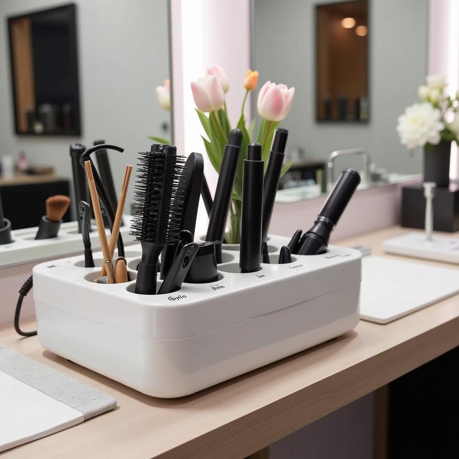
For the black curling iron located at 330,214 and the black vase, which is farther from the camera? the black vase
For the black hair styling tool located at 157,209 and the black power cord, which is farther from the camera? the black power cord
For the point at 334,137 and the point at 300,370, which is farther from the camera? the point at 334,137
For the white vanity tray located at 196,318 and the point at 381,119, which is farther from the camera? the point at 381,119
How far apart, point to point, are the black hair styling tool located at 157,209 and the black power cord located at 19,305 in metres? approx. 0.31 metres
Could you check if the point at 262,323 is closer to the camera than 0.6 metres? Yes or no? no
Using depth, how far is the point at 262,323 from the black curling iron located at 330,214 in metres? approx. 0.23 metres
